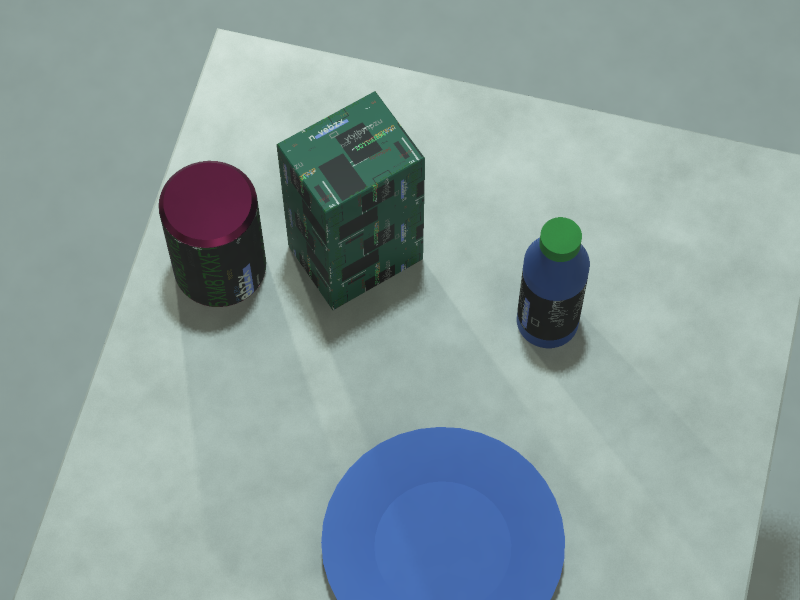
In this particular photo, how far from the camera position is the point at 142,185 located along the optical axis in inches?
91.37

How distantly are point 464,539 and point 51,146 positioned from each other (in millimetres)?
1116

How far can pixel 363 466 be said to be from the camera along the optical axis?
4.657 ft

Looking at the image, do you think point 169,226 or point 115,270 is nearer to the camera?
point 169,226

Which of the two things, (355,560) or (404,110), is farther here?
(404,110)

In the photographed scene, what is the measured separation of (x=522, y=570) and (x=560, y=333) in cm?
18.8

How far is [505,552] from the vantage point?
55.22 inches

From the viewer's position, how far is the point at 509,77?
238.8 cm

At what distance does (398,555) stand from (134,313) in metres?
0.290

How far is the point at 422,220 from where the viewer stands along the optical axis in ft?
4.768

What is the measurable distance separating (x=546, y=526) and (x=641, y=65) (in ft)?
3.661

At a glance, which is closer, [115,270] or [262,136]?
[262,136]

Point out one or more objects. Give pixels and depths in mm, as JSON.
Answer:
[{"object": "can", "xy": [213, 233], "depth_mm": 1400}, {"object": "plate", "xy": [443, 522], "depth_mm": 1413}]

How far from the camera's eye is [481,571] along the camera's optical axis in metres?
1.396

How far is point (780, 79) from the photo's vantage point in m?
2.386

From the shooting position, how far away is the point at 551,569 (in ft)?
4.542

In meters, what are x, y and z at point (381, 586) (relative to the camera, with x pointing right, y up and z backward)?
(-0.014, -0.210, -1.389)

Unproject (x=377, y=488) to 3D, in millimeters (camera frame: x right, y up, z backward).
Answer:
(-17, -141, -1418)
